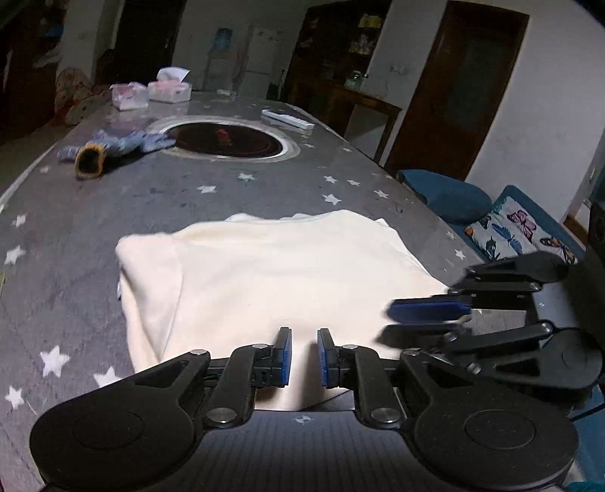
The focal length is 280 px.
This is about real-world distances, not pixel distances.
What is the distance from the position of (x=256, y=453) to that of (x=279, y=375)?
57mm

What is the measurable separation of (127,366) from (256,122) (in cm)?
64.7

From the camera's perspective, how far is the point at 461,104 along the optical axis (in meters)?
1.722

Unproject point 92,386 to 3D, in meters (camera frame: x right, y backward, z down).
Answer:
(-0.123, -0.117, 0.069)

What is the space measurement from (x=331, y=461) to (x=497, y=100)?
2.287 metres

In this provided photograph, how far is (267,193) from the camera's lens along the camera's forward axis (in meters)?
0.341

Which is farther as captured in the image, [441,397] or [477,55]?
[477,55]

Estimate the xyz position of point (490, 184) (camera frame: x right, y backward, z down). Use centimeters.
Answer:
(129.1, -158.0, -56.9)

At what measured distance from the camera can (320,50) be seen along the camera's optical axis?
11.052 ft

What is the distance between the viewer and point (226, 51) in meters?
3.425

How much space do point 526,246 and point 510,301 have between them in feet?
4.760

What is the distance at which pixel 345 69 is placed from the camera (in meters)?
2.927

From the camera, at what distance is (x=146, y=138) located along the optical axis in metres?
0.373

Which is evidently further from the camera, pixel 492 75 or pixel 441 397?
pixel 492 75

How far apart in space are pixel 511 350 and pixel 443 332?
44mm

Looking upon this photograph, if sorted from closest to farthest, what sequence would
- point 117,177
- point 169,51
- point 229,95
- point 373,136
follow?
point 117,177
point 229,95
point 373,136
point 169,51

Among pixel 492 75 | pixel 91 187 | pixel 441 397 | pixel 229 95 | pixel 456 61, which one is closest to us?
pixel 441 397

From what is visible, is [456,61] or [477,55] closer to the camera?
[477,55]

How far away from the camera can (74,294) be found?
15.3cm

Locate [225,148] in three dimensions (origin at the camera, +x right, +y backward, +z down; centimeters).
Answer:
(-13.9, -44.7, -20.6)

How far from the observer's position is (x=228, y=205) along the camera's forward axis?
0.970ft

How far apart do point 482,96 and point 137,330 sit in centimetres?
240.1

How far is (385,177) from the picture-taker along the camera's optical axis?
0.550m
